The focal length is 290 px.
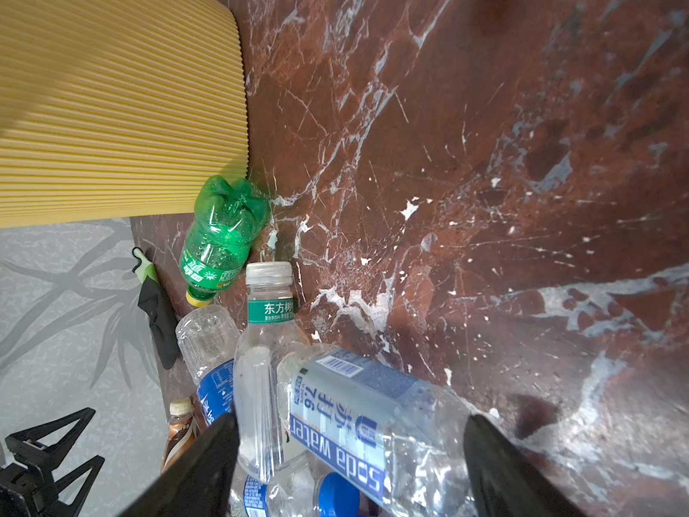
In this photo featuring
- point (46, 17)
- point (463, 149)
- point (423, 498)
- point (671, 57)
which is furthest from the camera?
point (46, 17)

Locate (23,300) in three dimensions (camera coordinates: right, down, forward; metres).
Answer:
(-0.649, 0.080, 0.594)

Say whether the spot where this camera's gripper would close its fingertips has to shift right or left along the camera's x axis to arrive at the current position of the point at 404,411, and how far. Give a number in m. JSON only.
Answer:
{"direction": "right", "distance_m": 0.030}

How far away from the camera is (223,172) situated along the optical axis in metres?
0.290

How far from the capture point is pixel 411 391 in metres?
0.153

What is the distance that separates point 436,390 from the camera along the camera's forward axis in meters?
0.162

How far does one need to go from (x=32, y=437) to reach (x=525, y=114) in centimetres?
58.1

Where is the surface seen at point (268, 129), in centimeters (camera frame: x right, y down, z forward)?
(-7.2, -11.5, 28.0)

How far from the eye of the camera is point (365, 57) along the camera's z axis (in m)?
0.197

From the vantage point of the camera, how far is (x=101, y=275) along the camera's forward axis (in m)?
0.685

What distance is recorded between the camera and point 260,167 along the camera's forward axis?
296 millimetres

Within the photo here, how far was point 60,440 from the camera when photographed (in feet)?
1.172

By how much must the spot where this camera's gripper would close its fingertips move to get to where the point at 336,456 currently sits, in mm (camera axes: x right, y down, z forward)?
(-4, 58, 77)

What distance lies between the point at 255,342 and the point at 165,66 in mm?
221

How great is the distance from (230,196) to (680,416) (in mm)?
301

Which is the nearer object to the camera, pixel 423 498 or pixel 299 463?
pixel 423 498

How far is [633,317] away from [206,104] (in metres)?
0.323

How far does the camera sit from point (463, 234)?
16.4 centimetres

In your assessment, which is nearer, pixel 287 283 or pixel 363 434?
pixel 363 434

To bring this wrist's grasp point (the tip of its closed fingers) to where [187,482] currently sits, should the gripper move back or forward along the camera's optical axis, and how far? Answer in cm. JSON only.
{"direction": "back", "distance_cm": 2.7}

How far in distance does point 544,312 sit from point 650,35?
0.361ft

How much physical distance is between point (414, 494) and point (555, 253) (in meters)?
0.128

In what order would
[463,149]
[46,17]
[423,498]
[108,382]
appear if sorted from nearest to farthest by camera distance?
[423,498] < [463,149] < [46,17] < [108,382]

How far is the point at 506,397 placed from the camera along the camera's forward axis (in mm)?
157

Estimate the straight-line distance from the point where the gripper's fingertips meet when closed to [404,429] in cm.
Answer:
6.3

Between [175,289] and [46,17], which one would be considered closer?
[46,17]

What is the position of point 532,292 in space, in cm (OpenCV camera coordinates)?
(9.4, 1.6, 14.4)
